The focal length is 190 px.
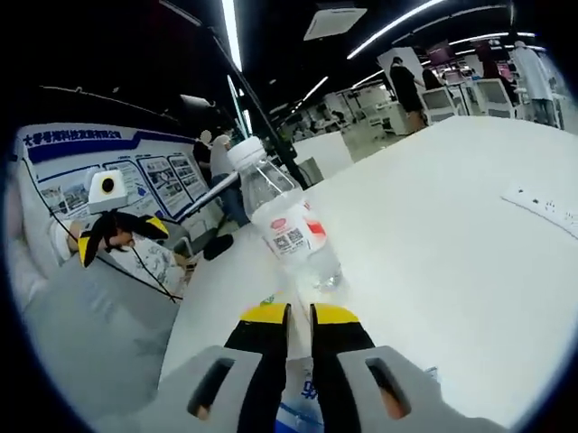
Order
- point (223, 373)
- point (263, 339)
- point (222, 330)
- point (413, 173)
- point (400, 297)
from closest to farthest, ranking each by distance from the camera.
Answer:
point (223, 373) → point (263, 339) → point (400, 297) → point (222, 330) → point (413, 173)

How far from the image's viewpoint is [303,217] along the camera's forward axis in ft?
0.527

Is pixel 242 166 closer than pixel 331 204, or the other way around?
pixel 242 166

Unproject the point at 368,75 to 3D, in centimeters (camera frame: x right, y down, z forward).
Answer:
(209.5, -430.5, 418.6)

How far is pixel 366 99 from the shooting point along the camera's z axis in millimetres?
4408

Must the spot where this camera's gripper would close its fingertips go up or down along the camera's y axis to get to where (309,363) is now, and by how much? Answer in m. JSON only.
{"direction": "down", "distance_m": 0.074}

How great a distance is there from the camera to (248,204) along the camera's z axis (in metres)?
0.165

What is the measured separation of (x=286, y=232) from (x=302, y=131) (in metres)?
5.288

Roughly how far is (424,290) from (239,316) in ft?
0.750

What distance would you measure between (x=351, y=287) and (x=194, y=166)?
4483 millimetres

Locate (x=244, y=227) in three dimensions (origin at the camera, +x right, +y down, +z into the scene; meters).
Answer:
(-0.158, 0.026, 0.545)

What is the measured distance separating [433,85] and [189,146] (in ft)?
16.401

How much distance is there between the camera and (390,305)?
149mm

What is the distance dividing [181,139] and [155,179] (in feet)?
6.490

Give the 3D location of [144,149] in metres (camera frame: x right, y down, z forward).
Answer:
(-2.439, -1.114, 2.142)

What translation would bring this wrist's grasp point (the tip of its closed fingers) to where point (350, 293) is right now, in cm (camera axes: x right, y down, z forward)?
(4.5, 2.4, 5.8)

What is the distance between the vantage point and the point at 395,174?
0.369 metres

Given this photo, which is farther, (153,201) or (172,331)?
(153,201)

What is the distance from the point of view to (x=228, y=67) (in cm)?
45.6

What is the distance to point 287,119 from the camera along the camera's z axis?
4.708 metres

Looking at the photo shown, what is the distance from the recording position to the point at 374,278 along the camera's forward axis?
187 millimetres

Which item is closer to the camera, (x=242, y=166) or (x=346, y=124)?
(x=242, y=166)

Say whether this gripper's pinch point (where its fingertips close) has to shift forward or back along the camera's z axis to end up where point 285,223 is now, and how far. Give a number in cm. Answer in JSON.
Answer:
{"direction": "forward", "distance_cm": 2.8}

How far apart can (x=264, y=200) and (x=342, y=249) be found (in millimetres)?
149

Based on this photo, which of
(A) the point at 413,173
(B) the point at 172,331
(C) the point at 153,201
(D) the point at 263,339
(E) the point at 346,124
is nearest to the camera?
(D) the point at 263,339

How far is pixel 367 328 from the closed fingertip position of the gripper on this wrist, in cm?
6.8

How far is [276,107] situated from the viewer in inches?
179.48
